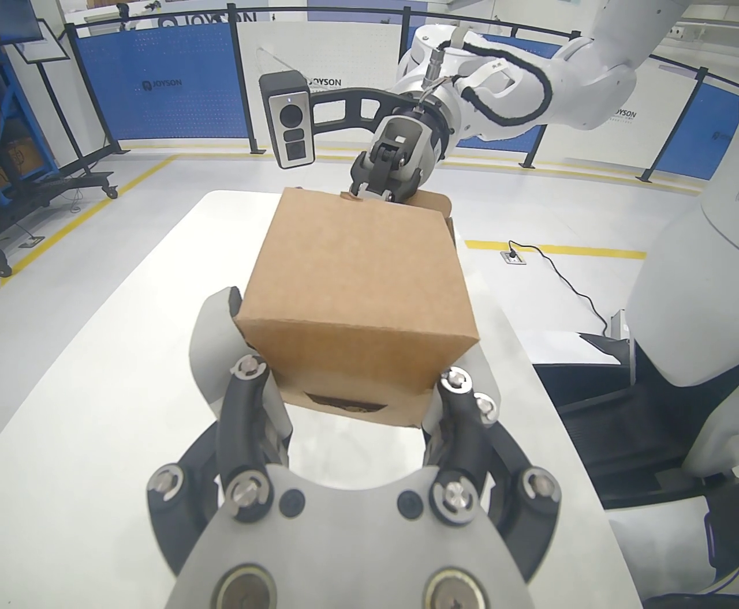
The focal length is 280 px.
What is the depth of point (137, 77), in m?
2.35
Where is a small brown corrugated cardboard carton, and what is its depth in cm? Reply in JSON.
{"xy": [358, 309], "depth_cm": 8.6}
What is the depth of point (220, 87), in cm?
243.8
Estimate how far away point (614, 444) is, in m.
0.54
